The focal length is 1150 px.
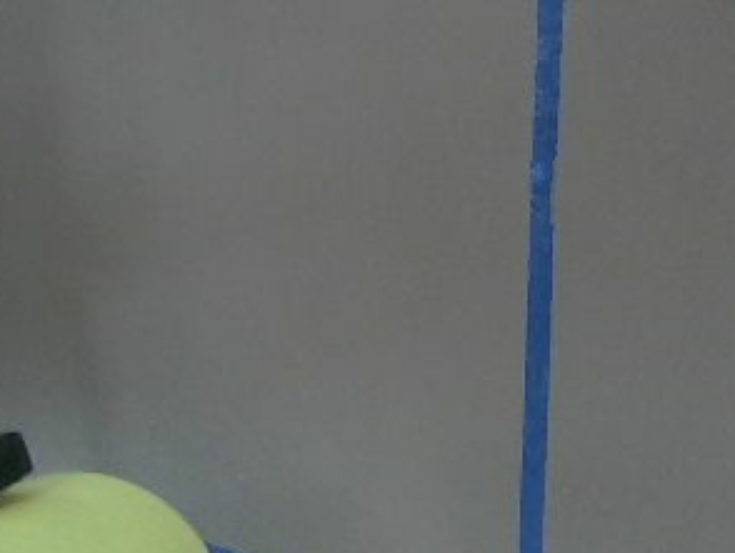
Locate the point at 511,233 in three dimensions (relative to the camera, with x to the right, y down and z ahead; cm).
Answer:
(5.4, -1.6, 44.6)

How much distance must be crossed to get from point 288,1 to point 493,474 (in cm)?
21.0

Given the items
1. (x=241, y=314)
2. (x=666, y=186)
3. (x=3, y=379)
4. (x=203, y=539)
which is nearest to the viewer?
(x=666, y=186)

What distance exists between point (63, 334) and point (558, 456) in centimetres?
26.3

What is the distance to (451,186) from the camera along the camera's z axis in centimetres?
45.2

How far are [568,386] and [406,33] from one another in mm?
149

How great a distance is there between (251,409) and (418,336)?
0.333 feet

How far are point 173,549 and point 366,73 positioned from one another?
29.0cm

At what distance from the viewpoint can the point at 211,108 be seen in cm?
49.6

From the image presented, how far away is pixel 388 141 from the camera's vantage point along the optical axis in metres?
0.459

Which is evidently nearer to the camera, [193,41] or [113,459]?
[193,41]

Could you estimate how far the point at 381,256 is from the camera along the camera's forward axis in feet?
1.566

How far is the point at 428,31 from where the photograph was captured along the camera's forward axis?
437 mm

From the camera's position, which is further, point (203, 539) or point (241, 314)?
point (203, 539)

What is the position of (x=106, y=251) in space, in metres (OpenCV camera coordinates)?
(-0.127, -0.012, 0.552)

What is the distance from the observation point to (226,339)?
53.1 cm

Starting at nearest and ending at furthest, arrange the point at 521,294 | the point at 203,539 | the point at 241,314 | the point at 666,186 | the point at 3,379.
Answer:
the point at 666,186, the point at 521,294, the point at 241,314, the point at 203,539, the point at 3,379

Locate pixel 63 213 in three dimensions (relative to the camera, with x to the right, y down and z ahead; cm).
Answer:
(-15.0, -3.1, 55.9)

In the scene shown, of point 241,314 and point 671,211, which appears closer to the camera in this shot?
point 671,211

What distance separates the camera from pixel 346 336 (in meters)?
0.499

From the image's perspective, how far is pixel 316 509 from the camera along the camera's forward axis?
537 millimetres

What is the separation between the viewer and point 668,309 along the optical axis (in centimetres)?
42.6

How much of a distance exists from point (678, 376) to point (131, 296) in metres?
0.258
